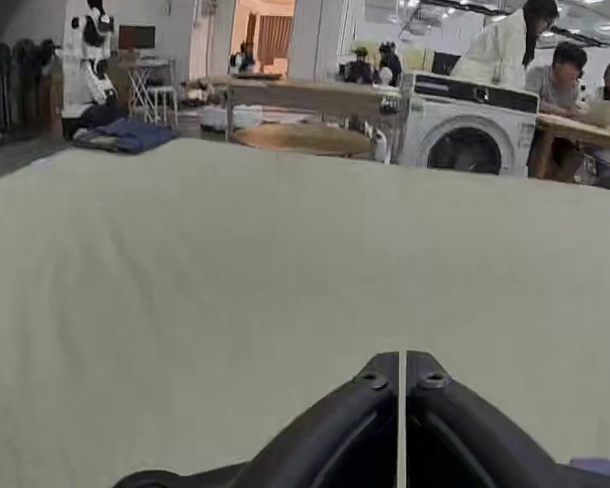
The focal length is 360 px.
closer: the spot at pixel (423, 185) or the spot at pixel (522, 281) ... the spot at pixel (522, 281)
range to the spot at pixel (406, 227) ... 60 cm
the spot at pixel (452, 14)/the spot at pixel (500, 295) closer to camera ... the spot at pixel (500, 295)
